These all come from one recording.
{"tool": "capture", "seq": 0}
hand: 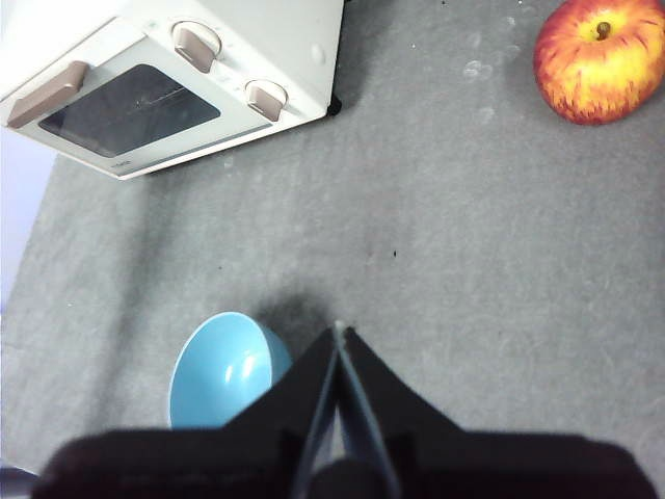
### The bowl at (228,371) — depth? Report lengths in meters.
0.434

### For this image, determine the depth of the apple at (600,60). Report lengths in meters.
0.273

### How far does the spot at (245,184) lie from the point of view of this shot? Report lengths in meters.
0.526

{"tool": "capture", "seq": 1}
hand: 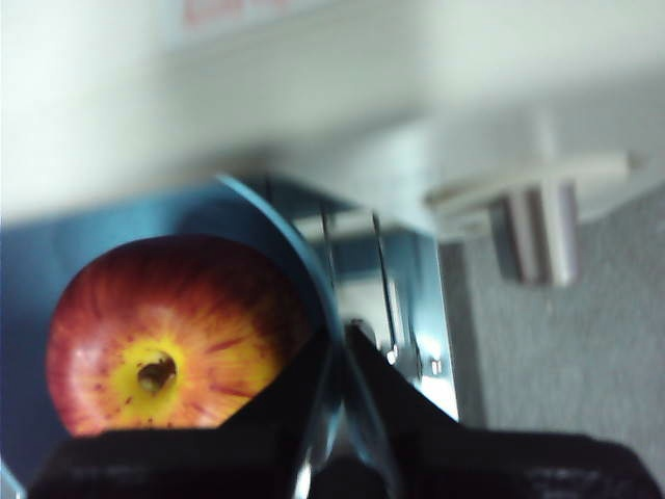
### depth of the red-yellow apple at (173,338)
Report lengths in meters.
0.120

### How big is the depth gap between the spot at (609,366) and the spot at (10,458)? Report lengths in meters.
0.084

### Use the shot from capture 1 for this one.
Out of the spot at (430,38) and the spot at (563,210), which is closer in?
spot at (430,38)

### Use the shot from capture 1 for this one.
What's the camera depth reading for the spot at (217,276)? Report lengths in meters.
0.126

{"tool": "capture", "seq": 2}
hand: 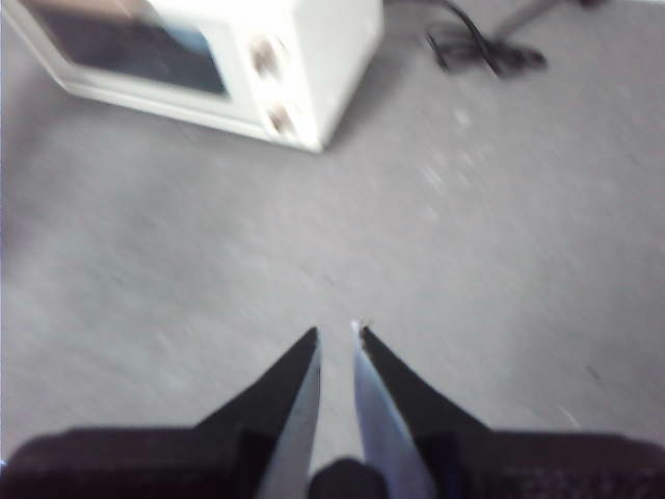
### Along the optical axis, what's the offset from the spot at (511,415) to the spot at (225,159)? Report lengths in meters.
0.162

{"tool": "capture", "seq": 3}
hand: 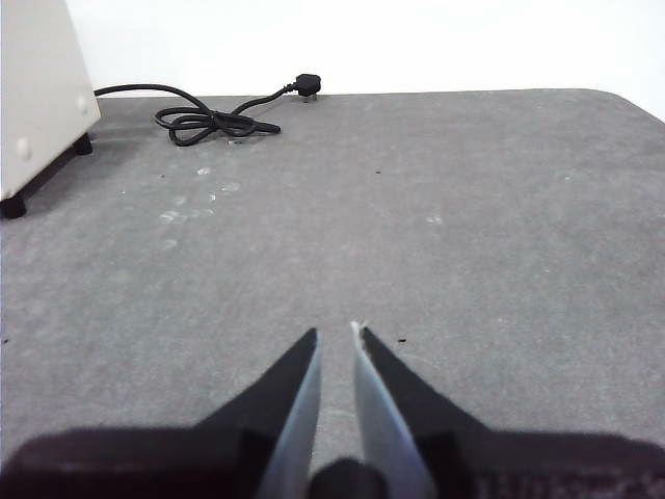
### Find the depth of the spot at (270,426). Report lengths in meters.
0.078

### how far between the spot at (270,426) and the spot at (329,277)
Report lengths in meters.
0.265

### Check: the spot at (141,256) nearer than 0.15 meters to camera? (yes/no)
No.

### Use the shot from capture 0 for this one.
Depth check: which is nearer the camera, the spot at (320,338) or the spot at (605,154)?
spot at (320,338)

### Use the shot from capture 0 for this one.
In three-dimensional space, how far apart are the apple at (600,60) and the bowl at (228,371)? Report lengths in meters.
0.375

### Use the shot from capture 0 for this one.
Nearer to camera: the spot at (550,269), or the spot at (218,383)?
spot at (550,269)

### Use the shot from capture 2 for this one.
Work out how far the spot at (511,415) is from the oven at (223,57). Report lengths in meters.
0.409

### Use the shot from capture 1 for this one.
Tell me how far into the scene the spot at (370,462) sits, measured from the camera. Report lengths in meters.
0.087

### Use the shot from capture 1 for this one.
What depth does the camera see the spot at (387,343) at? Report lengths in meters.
0.207

